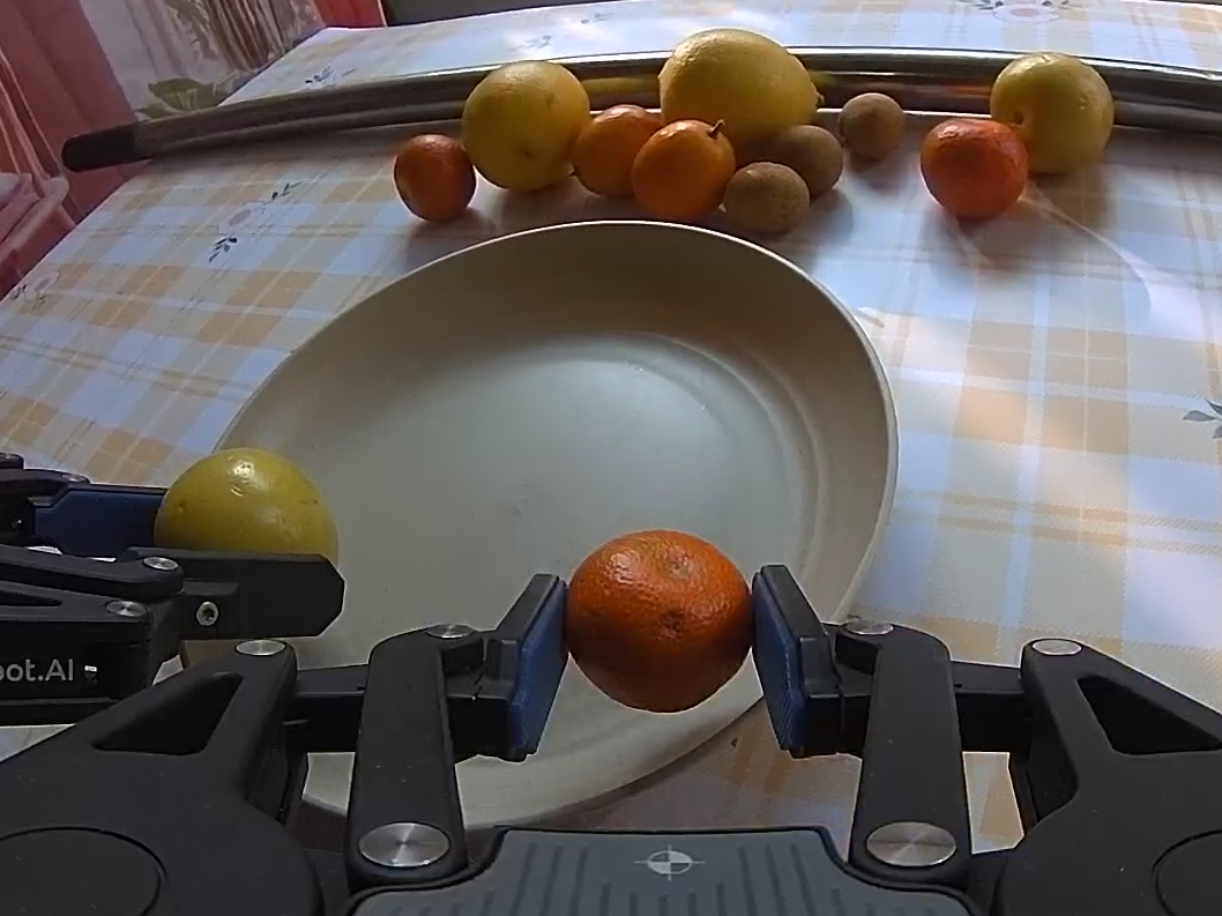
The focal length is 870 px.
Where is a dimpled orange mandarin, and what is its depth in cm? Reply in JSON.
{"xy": [660, 618], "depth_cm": 12.7}
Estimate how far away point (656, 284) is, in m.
0.275
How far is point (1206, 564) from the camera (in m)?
0.177
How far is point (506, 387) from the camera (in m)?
0.275
